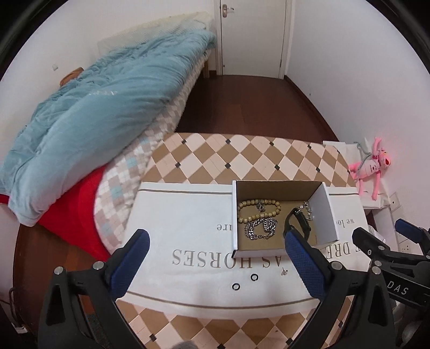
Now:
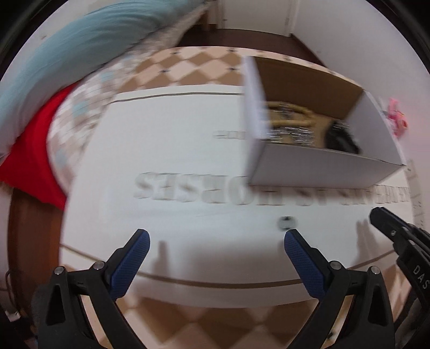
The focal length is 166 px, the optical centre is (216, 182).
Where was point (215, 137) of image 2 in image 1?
[215, 229]
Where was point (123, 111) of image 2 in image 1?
[152, 201]
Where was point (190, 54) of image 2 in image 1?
[197, 145]
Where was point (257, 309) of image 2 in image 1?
[238, 320]
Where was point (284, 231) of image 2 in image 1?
[252, 282]
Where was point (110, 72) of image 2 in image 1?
[133, 157]
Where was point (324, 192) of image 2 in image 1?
[279, 258]
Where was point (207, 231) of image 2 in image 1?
[211, 281]
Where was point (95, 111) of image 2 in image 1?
[128, 194]
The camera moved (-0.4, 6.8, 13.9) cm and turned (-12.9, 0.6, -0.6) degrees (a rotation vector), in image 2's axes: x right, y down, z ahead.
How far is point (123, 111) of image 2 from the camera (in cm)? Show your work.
Match in image 1: (152, 201)
Lens distortion: too large to triangulate
Estimated depth ≈ 20.1 cm
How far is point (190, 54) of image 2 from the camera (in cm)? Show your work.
Match in image 1: (197, 145)
Lens distortion: too large to triangulate
Estimated depth ≈ 26.1 cm
